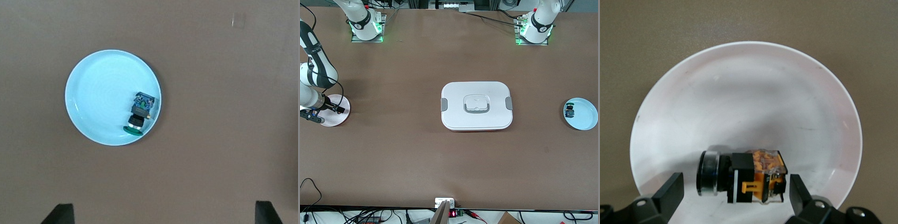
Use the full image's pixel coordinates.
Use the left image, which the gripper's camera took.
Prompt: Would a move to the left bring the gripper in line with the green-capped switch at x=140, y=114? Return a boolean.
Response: True

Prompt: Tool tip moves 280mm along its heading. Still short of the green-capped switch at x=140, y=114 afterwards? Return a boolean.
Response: True

